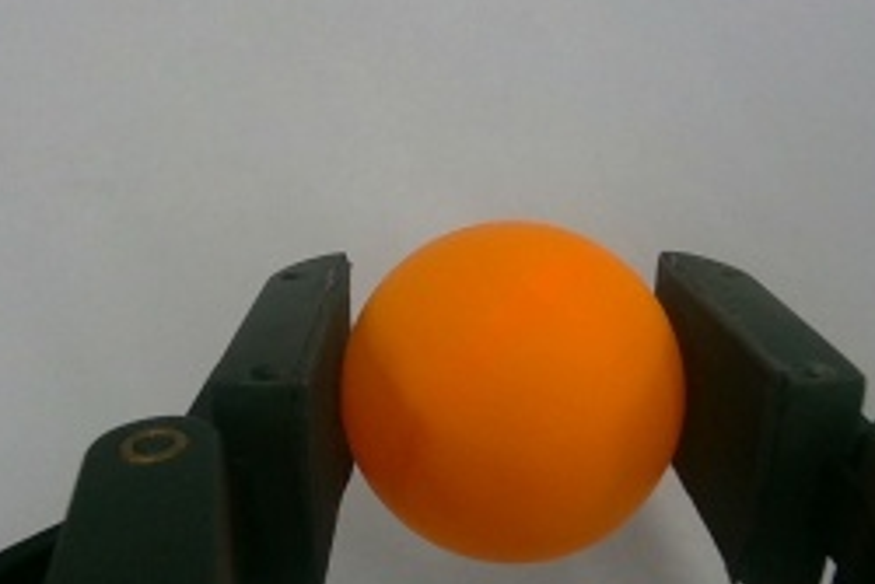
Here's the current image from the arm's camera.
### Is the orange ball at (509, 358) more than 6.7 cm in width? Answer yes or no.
no

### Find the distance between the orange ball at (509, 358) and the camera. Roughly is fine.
approx. 9 cm

